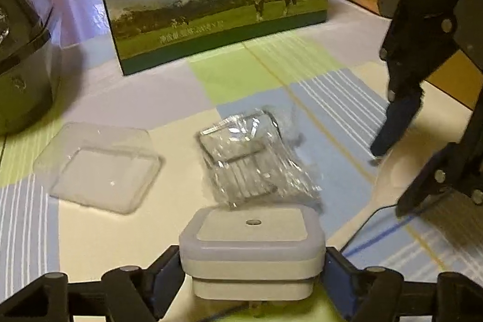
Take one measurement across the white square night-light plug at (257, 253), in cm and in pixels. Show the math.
True size ≈ 5.6 cm
Opposite edges: (180, 256), (325, 251)
Apparent size = sqrt((325 - 180)^2 + (256 - 251)^2) = 145 px
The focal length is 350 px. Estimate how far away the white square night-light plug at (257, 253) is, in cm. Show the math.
Depth = focal length * true size / apparent size = 350 * 5.6 / 145 = 13.5 cm
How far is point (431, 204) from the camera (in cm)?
21.3
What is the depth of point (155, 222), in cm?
21.5
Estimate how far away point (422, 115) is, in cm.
28.0
